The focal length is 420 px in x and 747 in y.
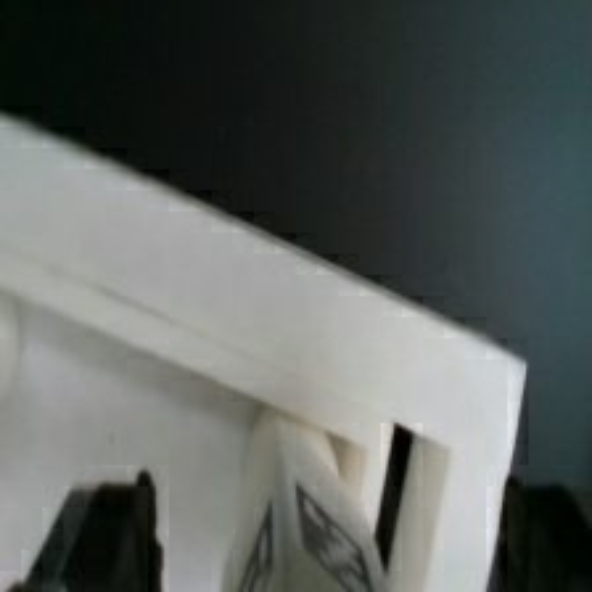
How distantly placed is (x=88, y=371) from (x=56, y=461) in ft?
0.07

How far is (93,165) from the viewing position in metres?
0.12

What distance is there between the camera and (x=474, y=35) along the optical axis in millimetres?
149

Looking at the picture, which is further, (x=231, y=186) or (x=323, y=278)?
(x=231, y=186)

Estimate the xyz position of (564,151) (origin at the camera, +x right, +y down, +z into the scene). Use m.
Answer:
(0.097, -0.029, 0.154)

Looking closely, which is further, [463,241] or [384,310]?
[463,241]

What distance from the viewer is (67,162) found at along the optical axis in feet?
0.38

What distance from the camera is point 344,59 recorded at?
0.481 ft

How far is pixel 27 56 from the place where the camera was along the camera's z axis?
14.0 centimetres

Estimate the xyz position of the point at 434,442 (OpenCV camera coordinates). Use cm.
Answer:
(4.2, 2.7, 13.1)

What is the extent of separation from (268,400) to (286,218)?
0.136 feet

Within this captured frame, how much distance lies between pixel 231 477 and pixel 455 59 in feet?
0.39

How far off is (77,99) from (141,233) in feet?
0.15

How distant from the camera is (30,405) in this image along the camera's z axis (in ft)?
0.48

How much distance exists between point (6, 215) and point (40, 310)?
0.03 meters

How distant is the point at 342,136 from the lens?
0.15m

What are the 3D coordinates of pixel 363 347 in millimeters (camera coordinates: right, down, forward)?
(19, 9, 125)

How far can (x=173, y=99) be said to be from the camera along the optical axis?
0.471 ft

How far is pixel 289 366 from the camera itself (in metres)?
0.12

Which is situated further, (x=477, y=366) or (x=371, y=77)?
(x=371, y=77)

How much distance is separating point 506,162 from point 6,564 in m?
0.20
